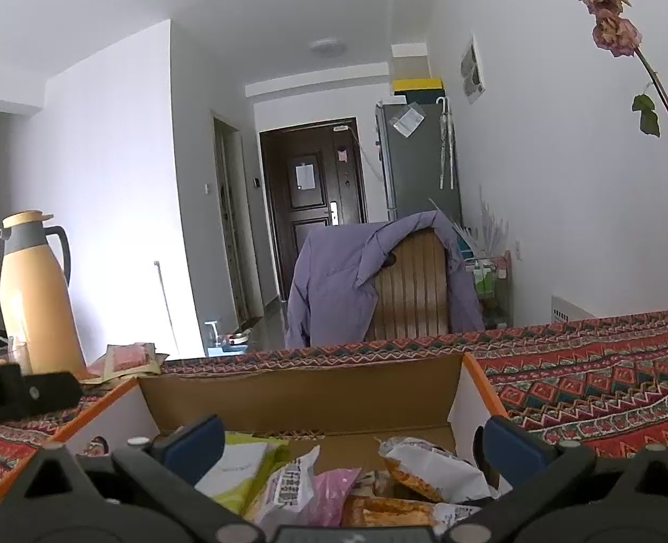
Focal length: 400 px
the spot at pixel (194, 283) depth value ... 276.7 centimeters
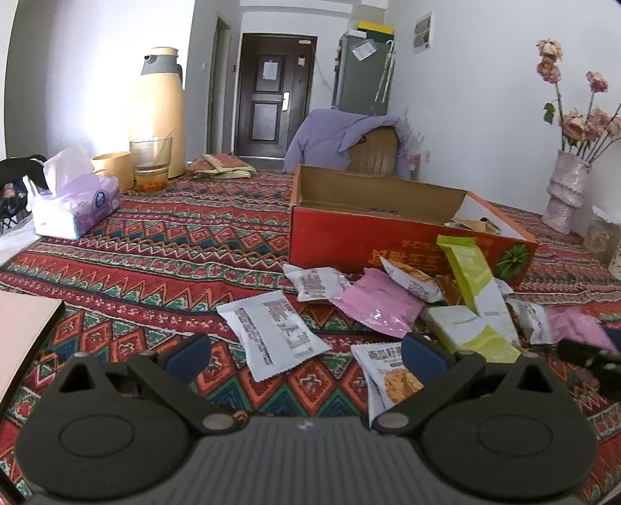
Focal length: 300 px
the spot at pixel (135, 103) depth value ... 51.3 centimeters
